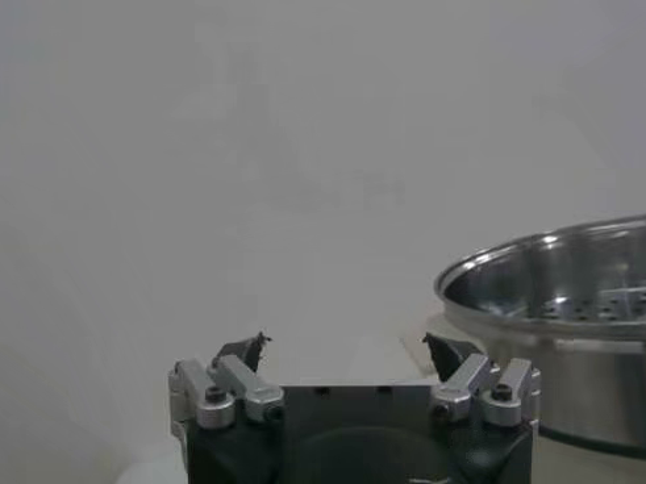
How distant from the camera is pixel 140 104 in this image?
578 mm

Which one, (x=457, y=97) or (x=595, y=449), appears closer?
(x=595, y=449)

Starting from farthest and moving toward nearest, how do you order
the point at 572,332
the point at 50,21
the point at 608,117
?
the point at 608,117
the point at 50,21
the point at 572,332

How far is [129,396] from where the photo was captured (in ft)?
2.042

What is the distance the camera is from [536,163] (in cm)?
66.1

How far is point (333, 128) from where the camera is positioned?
0.616 m

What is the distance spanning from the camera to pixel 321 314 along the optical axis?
0.646 m

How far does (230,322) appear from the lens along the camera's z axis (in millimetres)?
629

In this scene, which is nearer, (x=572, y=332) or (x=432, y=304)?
(x=572, y=332)

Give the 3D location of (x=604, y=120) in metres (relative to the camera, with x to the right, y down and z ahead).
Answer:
(0.437, -0.189, 0.667)

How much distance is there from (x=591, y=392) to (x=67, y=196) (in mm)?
616

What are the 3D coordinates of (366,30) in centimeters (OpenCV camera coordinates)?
(6.1, -29.6, 60.7)

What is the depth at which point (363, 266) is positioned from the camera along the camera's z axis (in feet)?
2.117

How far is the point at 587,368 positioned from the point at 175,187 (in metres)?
0.523

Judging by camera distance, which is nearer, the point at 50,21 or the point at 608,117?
the point at 50,21

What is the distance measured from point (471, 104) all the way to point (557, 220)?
228mm

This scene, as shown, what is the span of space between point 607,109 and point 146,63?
0.683 m

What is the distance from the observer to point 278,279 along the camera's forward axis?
631 mm

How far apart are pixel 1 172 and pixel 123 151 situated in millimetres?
156

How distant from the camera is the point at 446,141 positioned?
639 millimetres

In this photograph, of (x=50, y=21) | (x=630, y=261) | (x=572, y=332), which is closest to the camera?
(x=572, y=332)

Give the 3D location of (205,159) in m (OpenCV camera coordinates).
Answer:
(-0.162, -0.113, 0.598)

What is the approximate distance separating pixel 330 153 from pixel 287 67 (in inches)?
5.15
